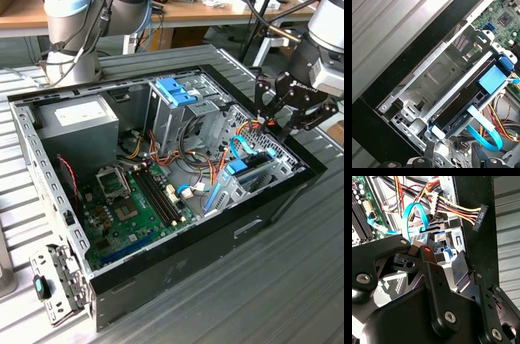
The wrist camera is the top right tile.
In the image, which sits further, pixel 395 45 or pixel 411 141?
pixel 395 45

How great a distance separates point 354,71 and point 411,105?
198mm

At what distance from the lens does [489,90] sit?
17.9cm

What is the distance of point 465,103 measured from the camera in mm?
183

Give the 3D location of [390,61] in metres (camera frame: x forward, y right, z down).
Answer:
(0.339, -0.091, -0.046)

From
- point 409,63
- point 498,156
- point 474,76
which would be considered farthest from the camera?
point 498,156

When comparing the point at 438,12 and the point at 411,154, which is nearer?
the point at 411,154

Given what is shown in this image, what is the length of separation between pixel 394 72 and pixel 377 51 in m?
0.202

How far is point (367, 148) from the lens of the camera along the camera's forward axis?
0.166 meters

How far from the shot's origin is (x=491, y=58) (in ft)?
0.604

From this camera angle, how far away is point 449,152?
232 mm

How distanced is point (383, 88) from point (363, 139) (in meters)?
0.055

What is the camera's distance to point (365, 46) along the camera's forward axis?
0.342 meters

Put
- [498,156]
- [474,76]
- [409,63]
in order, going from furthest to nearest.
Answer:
[498,156], [474,76], [409,63]

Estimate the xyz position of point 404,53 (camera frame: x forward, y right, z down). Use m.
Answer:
(0.163, -0.031, -0.029)

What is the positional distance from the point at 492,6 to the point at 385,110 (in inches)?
10.95

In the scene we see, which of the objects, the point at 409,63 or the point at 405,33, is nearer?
the point at 409,63

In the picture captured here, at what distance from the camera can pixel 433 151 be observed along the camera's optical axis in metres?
0.129

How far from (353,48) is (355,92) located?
0.089 m

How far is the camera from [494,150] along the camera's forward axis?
0.197 m

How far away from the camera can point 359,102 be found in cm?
16.5

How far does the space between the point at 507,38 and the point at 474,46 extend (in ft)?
0.431

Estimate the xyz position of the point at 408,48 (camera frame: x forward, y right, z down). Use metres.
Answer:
(0.162, -0.026, -0.034)
